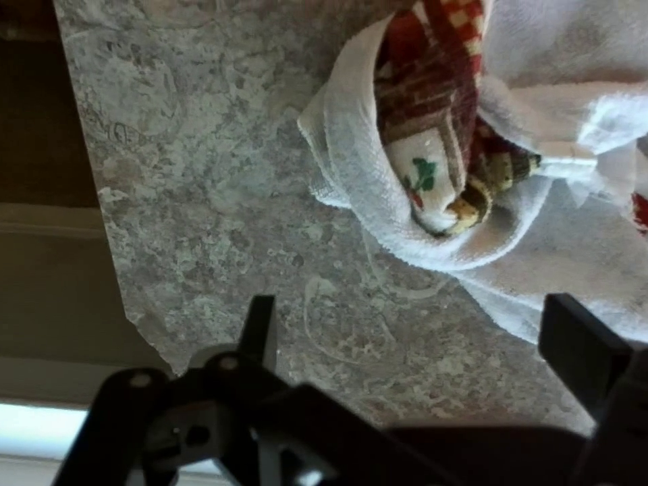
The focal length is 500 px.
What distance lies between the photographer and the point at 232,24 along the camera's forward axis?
0.866ft

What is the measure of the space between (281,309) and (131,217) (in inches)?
4.81

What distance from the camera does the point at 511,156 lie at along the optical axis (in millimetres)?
224

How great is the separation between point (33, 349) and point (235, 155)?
50.9 cm

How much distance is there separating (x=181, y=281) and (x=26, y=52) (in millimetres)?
696

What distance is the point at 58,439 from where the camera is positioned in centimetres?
54.0

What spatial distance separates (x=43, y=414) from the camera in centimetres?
52.1

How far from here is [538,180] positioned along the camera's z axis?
0.232 m

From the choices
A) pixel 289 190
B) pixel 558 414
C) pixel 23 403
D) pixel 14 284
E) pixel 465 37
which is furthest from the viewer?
pixel 14 284

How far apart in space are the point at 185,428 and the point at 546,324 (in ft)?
0.372

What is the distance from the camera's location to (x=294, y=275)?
345 millimetres

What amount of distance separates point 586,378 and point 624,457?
6.3 cm

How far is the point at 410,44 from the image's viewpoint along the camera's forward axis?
20.6 centimetres

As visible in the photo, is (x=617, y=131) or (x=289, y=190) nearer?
(x=617, y=131)

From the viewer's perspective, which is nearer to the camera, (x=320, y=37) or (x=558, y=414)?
(x=320, y=37)

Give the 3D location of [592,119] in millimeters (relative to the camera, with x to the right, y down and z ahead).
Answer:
(119, -55, 220)

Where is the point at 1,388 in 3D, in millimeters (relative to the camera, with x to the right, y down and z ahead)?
(-359, 162, 546)

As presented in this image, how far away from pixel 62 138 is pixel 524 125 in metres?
0.890

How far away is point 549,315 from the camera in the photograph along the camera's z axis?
155 mm

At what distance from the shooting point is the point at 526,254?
26.5 centimetres

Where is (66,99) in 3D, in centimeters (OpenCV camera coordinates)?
(-44.6, -24.9, 85.6)

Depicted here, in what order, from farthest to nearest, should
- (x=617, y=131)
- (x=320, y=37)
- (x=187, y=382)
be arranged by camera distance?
(x=320, y=37) > (x=617, y=131) > (x=187, y=382)

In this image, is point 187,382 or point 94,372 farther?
point 94,372
